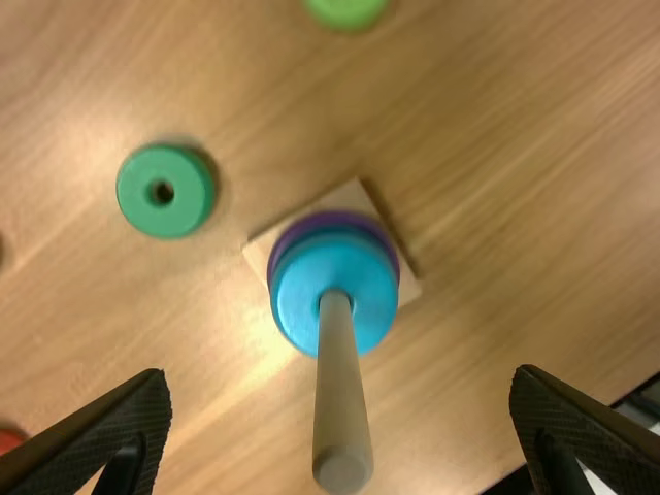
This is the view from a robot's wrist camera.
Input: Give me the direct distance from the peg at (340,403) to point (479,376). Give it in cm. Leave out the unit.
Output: 21
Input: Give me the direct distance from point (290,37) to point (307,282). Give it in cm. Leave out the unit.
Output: 15
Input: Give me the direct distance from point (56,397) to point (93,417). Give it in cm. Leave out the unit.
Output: 28
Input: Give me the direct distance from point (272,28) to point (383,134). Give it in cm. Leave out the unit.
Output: 9
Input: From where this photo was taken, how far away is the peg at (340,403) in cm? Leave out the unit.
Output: 11
